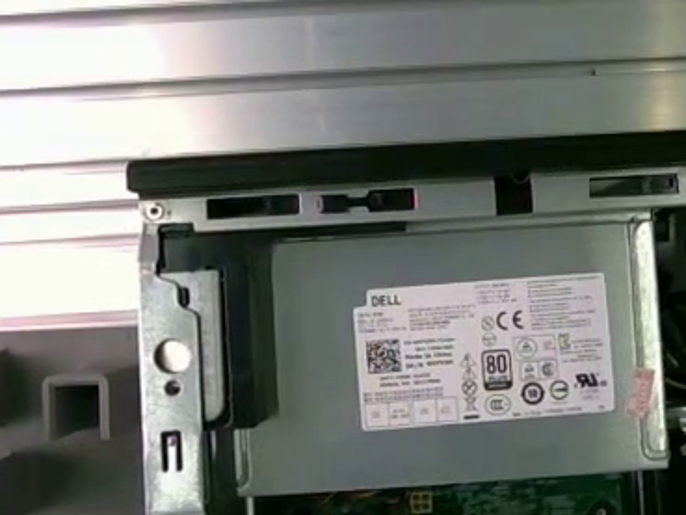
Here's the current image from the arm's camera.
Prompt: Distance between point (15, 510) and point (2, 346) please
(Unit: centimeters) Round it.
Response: Roughly 8 cm.

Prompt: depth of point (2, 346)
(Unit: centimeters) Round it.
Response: Roughly 39 cm.

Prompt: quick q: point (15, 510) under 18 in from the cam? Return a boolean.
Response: True

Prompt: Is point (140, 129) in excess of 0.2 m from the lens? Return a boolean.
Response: True

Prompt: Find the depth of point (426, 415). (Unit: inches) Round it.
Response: Roughly 9 in.

